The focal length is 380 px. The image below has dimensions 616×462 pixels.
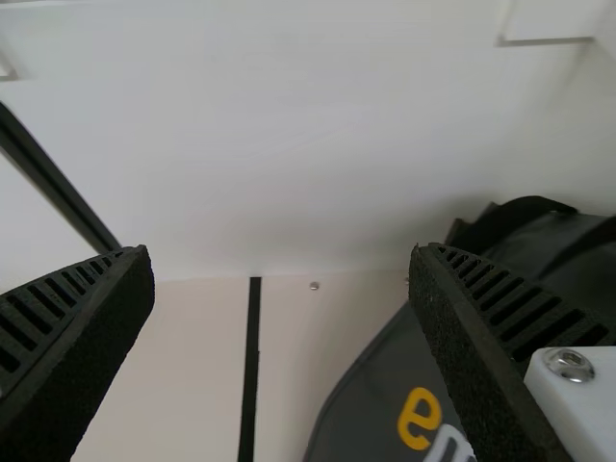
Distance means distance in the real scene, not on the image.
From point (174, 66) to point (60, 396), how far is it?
0.944ft

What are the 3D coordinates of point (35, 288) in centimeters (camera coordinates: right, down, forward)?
(-6.1, 1.3, 8.4)

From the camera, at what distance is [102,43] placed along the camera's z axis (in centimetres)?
28.2

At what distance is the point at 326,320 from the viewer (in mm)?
535

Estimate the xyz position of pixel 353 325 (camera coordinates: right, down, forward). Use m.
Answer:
(0.063, 0.133, 0.528)

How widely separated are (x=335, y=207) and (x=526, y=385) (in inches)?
15.47

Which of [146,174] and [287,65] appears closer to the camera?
[287,65]

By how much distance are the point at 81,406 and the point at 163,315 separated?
51.8 centimetres

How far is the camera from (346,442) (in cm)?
33.2

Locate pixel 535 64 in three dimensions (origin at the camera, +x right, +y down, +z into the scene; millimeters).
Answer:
(180, -132, 298)

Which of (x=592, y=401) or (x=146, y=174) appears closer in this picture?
(x=592, y=401)

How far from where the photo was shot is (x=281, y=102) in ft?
1.078

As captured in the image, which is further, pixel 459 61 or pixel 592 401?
pixel 459 61

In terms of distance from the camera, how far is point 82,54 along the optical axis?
0.289 m

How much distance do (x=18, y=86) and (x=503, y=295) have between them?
38.8 centimetres

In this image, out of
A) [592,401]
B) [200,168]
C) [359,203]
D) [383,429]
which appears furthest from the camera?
[359,203]

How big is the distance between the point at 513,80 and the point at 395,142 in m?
0.111

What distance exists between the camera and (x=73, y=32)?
0.902 ft

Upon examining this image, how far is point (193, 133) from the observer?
35.5cm

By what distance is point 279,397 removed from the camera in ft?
1.568

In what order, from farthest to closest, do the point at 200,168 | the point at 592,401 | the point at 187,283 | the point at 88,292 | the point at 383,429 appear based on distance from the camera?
the point at 187,283, the point at 200,168, the point at 383,429, the point at 88,292, the point at 592,401

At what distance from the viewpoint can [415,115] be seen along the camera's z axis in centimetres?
34.1

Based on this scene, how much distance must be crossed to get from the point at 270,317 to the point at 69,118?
345mm
